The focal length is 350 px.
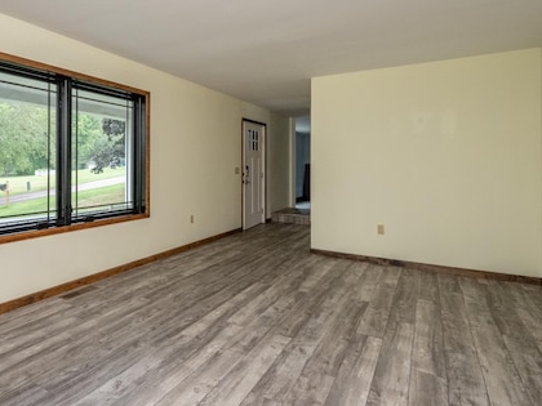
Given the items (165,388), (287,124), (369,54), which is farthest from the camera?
(287,124)

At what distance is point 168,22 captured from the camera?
268 centimetres

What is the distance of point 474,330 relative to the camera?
9.12ft

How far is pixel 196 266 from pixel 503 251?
131 inches

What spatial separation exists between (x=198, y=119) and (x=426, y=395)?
417cm

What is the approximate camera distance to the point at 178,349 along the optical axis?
226 cm

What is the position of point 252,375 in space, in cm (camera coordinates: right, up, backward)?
(-12, -96, -202)

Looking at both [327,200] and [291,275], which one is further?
[327,200]

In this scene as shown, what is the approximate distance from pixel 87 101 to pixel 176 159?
145 cm

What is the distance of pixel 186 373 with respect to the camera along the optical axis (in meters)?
2.01

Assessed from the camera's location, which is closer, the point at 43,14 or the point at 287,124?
the point at 43,14

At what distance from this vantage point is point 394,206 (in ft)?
14.6

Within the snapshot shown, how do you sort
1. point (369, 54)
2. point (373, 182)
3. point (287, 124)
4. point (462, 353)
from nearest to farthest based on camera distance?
point (462, 353) → point (369, 54) → point (373, 182) → point (287, 124)

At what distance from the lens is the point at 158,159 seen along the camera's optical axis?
4.23m

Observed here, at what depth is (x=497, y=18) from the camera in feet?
9.51

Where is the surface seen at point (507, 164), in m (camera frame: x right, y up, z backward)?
(2.45, 0.43, -3.92)

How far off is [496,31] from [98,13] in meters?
3.38

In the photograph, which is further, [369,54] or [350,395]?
[369,54]

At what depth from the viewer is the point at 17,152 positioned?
8.91 ft

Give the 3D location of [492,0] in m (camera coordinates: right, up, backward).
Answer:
(1.55, 1.45, -2.56)

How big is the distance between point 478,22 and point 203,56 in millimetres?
2501

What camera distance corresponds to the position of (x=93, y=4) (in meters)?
2.33

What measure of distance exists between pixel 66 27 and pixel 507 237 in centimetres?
480
